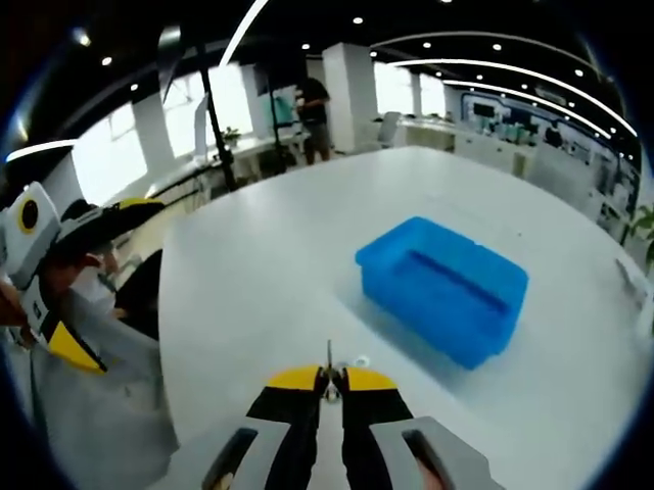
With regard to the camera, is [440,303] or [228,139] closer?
[440,303]

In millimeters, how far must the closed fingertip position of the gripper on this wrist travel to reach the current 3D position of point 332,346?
81

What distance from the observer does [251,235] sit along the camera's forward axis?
390 millimetres

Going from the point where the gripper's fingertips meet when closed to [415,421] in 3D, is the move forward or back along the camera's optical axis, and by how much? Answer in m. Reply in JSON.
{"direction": "back", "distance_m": 0.074}

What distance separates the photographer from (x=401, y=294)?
19.4cm

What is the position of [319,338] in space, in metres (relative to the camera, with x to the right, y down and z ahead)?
(-0.011, 0.080, 0.212)

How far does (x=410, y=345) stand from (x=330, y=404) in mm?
95

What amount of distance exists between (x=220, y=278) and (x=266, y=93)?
1.61 m

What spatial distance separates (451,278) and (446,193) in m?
0.31

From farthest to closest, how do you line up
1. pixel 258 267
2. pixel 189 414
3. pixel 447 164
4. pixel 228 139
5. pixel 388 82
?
pixel 388 82, pixel 228 139, pixel 447 164, pixel 258 267, pixel 189 414

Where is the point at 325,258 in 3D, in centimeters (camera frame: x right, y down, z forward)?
(-0.6, -0.3, 31.1)

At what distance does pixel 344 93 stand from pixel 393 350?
11.843 ft

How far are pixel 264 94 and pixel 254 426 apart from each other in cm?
184.2

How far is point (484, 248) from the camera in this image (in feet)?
0.68

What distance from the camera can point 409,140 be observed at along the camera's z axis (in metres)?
2.58

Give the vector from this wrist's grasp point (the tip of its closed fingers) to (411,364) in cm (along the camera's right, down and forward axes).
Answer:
(7.2, 3.6, 5.0)

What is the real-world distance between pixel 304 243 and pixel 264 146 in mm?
1717

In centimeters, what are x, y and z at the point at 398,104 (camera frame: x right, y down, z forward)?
(142.5, -327.3, 350.0)

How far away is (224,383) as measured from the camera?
174mm

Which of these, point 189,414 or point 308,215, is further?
point 308,215

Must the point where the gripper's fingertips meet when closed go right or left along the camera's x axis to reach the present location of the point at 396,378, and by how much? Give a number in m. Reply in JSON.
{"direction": "right", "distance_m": 0.056}

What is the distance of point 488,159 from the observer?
5.255 feet

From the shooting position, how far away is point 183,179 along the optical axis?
53.2cm

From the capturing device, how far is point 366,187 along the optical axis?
0.51 meters

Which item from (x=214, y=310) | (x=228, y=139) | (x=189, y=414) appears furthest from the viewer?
(x=228, y=139)

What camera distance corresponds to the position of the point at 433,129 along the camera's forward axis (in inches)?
87.44

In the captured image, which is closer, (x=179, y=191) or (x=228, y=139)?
(x=228, y=139)
